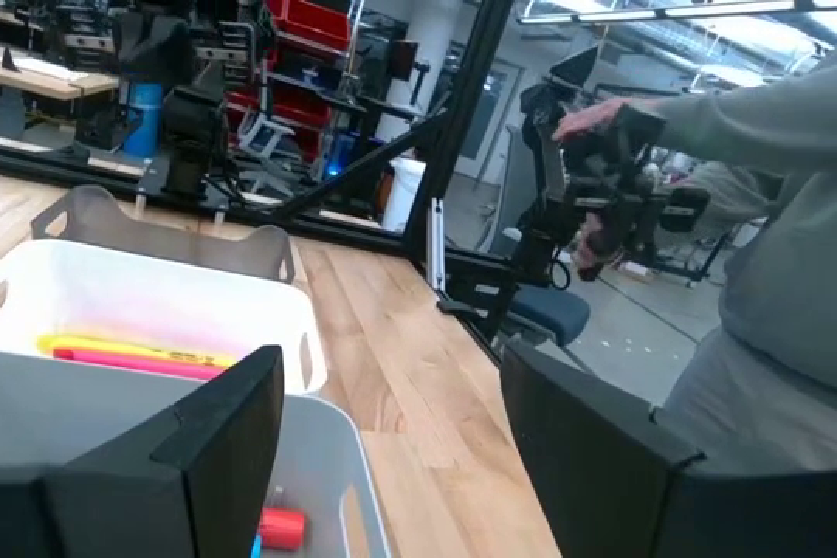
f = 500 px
What forward distance along the gripper's axis separates the fingertips from the yellow marker, in cm?

~22.2 cm

Is the yellow marker located at the right of the gripper, in this picture? (yes/no)

No

